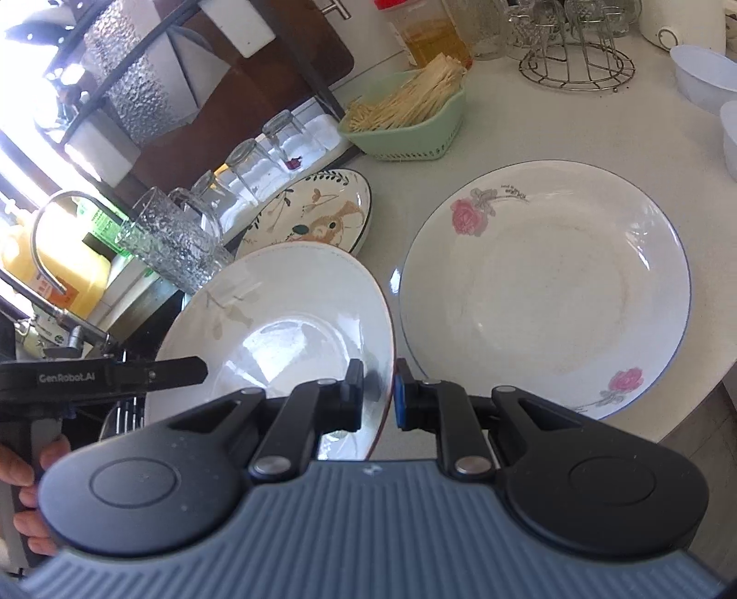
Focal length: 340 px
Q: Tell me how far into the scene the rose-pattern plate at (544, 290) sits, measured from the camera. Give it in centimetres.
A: 22.2
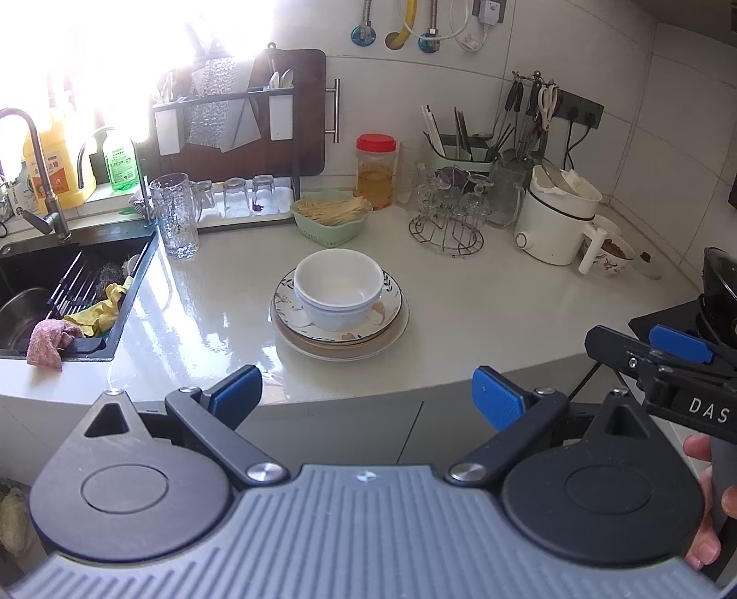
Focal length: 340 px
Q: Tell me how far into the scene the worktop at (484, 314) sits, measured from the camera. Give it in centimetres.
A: 56.8
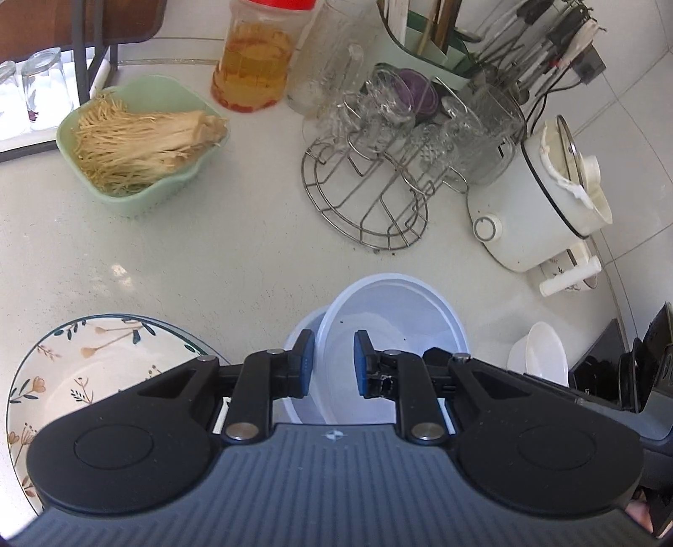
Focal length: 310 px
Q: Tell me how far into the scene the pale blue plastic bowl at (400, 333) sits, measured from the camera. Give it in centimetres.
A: 21.2
